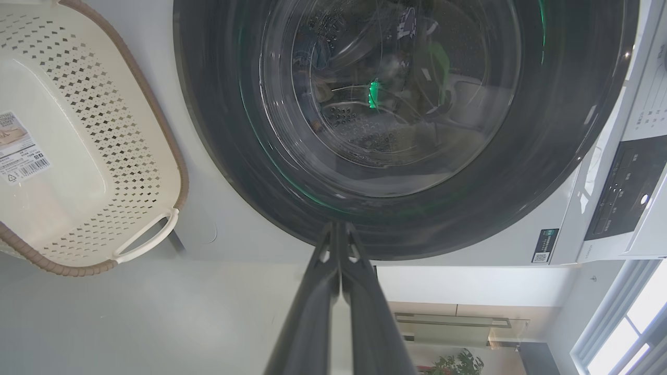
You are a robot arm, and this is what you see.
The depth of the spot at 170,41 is 29.2 cm.
